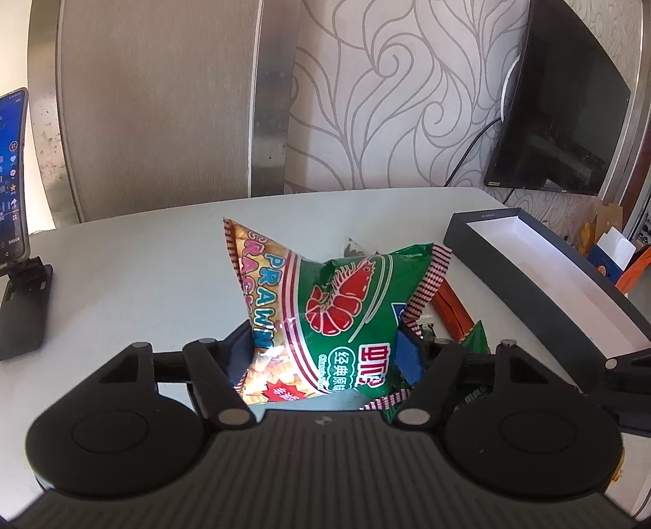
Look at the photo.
The depth offset of the spot at pixel (220, 57) relative to the white table at (134, 261) is 0.06 m.
Of the screen at (562, 114) and the spot at pixel (134, 38), the one nearer the lens is the spot at pixel (134, 38).
Measured in 3D, the distance from the white table at (134, 261) to the screen at (562, 114) is 0.93 m.
